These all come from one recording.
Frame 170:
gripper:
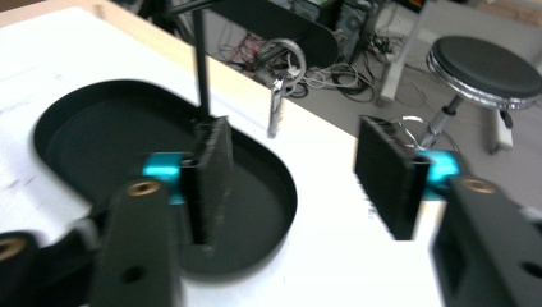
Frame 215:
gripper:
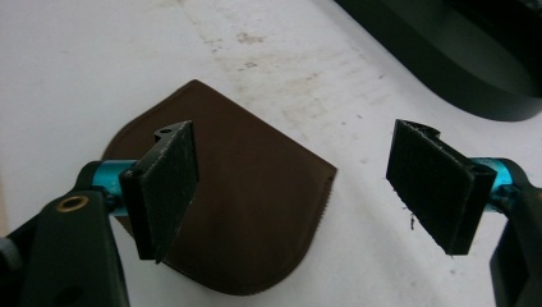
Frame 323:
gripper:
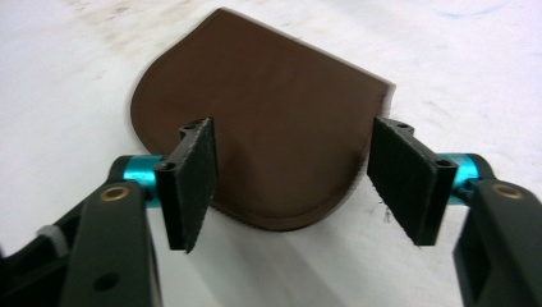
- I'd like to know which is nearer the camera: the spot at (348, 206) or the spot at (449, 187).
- the spot at (449, 187)
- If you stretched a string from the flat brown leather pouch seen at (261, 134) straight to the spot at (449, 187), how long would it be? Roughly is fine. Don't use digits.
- eight centimetres
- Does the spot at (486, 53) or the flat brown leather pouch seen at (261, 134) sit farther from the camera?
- the spot at (486, 53)
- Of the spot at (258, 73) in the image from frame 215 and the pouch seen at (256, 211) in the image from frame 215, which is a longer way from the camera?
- the spot at (258, 73) in the image from frame 215
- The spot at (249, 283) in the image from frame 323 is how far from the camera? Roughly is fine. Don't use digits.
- eleven centimetres
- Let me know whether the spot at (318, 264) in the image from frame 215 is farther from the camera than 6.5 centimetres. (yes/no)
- yes
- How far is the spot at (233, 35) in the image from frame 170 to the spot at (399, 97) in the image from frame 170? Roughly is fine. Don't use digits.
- one hundred nine centimetres
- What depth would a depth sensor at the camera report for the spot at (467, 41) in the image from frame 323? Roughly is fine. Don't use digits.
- sixteen centimetres
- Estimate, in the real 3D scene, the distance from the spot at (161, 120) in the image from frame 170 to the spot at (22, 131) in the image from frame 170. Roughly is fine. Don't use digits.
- fifteen centimetres
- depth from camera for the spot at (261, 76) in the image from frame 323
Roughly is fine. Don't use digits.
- fifteen centimetres
